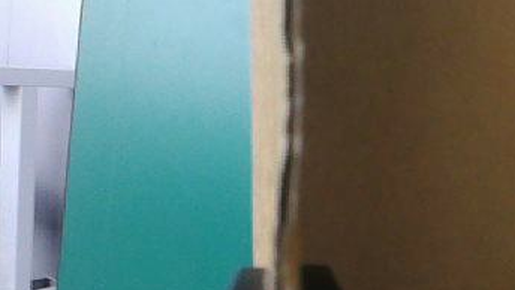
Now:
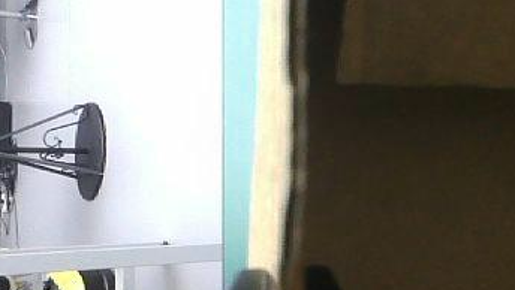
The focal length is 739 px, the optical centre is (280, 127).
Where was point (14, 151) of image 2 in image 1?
out of view
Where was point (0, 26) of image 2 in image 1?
out of view
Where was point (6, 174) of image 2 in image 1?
out of view
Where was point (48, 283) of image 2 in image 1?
out of view
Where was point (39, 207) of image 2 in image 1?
out of view
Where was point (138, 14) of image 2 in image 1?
out of view
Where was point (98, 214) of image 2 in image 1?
out of view
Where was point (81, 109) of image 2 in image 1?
out of view
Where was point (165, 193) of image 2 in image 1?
out of view
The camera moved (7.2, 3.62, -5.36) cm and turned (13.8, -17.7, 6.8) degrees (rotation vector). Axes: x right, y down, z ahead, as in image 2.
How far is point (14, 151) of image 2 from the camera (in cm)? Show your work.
Same point in image 1: out of view, so can't triangulate
Depth ~ 321.6 cm
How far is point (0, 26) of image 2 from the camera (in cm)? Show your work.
Same point in image 1: out of view, so can't triangulate
Depth ~ 440.2 cm
